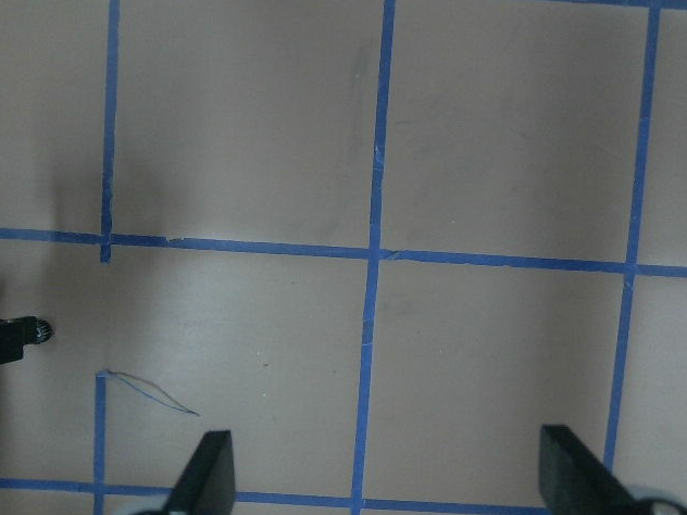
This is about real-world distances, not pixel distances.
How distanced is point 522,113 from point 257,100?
0.784 ft

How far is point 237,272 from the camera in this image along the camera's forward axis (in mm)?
464

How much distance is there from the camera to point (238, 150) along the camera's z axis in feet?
1.49

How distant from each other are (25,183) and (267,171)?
0.22 m

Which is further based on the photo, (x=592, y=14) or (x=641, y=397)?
(x=641, y=397)

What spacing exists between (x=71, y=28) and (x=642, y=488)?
26.90 inches

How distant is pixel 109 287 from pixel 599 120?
0.47 meters

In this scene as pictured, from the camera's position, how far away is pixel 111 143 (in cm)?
45.3

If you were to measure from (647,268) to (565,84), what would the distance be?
0.19 m

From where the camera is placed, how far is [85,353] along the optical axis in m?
0.47

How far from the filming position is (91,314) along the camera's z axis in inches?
18.41

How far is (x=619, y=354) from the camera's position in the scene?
1.542ft

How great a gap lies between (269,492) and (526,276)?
31.9cm

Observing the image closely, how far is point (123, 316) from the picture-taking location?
468mm

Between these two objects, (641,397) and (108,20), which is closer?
(108,20)

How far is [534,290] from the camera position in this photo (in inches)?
18.30

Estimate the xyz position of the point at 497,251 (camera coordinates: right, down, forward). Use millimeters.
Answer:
(142, -6, 462)

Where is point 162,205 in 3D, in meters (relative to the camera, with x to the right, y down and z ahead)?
(-0.165, -0.047, 0.459)

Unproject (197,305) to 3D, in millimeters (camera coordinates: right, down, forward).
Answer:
(-135, 45, 467)

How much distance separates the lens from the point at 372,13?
0.44 metres
